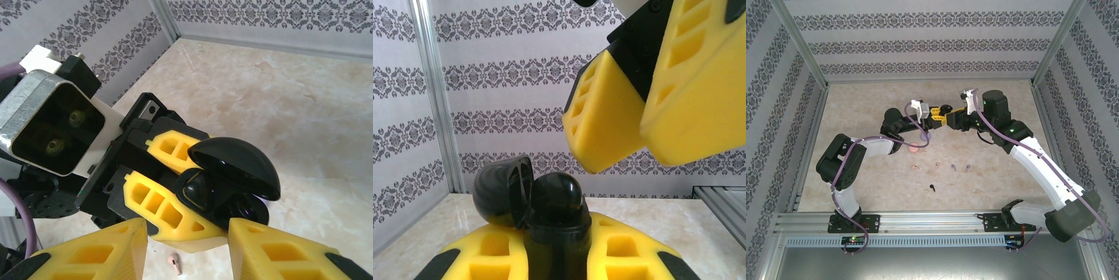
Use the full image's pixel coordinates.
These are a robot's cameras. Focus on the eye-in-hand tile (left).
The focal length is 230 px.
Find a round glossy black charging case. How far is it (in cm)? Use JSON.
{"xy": [230, 166], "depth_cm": 10.0}
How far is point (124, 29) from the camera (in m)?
0.730
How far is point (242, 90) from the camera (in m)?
0.540
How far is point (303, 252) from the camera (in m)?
0.064
